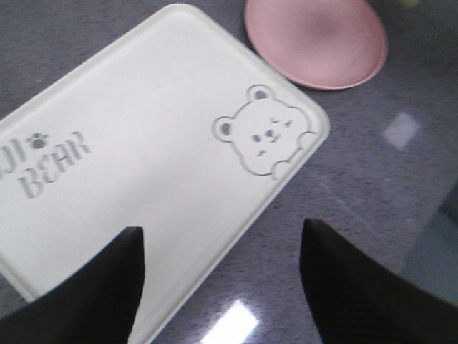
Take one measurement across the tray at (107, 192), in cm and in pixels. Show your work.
True size: about 37.0 cm
Edges: (21, 293), (238, 42)
Size in pixels = sqrt((238 - 21)^2 + (293 - 42)^2) = 332 px
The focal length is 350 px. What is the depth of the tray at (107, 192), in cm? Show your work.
Distance = focal length * true size / size in pixels = 350 * 37.0 / 332 = 39.0 cm
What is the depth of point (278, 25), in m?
0.497
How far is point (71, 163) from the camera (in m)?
0.385
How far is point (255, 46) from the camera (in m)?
0.455
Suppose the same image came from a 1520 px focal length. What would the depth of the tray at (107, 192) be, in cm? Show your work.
Distance = focal length * true size / size in pixels = 1520 * 37.0 / 332 = 169.4 cm
